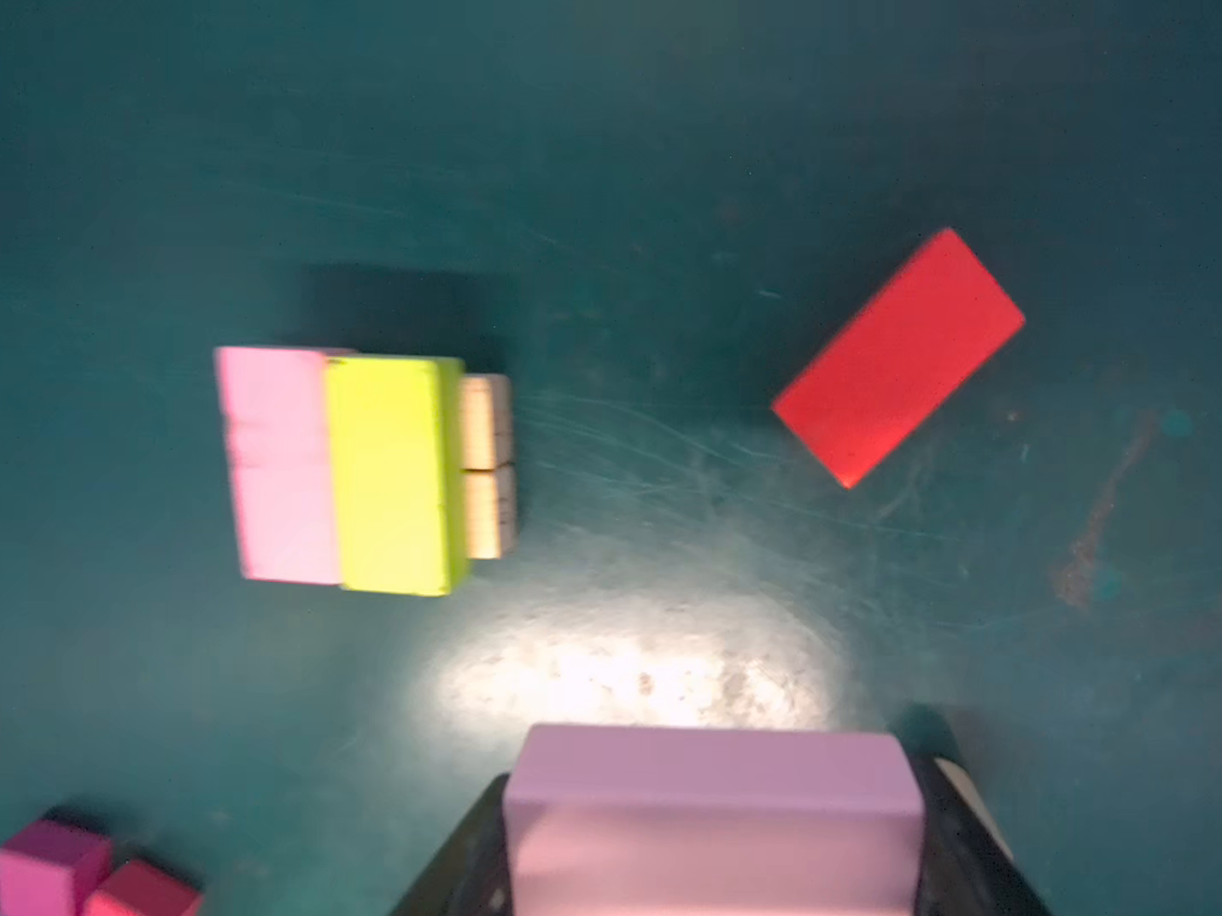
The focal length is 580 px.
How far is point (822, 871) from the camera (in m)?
0.08
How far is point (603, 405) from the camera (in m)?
0.17
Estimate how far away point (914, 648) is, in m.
0.18
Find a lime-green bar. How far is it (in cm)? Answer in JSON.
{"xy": [392, 474], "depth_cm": 15.3}
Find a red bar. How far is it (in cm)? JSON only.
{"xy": [898, 354], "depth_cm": 14.8}
